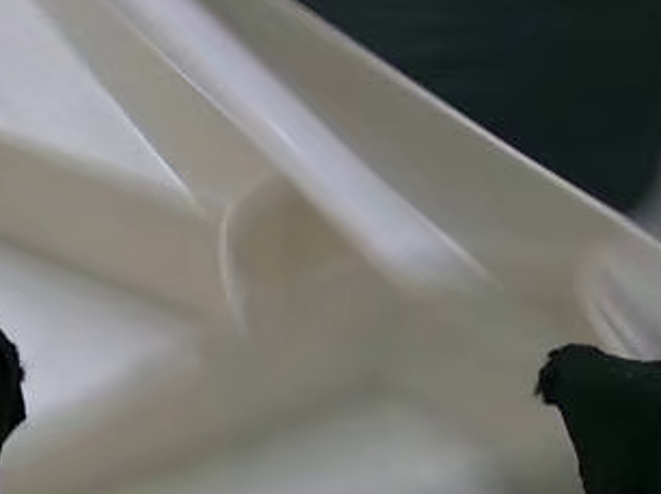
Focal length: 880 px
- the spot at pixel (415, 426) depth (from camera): 6.8 inches
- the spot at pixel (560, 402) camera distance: 4.1 inches
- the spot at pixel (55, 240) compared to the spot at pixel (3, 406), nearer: The spot at pixel (3, 406)
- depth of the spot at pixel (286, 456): 6.5 inches
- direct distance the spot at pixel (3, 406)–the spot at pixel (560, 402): 2.5 inches
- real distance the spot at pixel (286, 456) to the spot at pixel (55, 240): 3.6 inches
